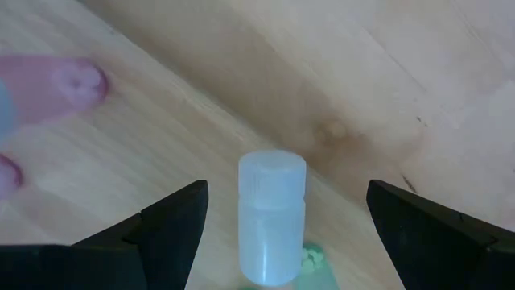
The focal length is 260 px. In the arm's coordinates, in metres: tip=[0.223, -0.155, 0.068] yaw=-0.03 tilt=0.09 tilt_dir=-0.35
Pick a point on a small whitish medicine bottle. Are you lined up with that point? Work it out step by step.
Small whitish medicine bottle: pixel (272, 169)
Where the gripper would land: (280, 182)
Error right in the image ≈ -0.003 m
Error up in the image ≈ 0.006 m
Image right, in the arm's axes = (cos(yaw), sin(yaw)) = (cos(-0.03), sin(-0.03)) = (1.000, -0.030)
Image up, in the arm's axes = (-sin(yaw), cos(yaw)) = (0.030, 1.000)
Move = error right × image right + error up × image up = -0.003 × (1.000, -0.030) + 0.006 × (0.030, 1.000) = (-0.003, 0.006) m
Goal = tip + move = (0.223, -0.155) + (-0.003, 0.006) = (0.220, -0.149) m
Length of the move = √((-0.003)² + 0.006²) = 0.007 m
Lined up (within 0.02 m)? 0.007 < 0.02, so yes
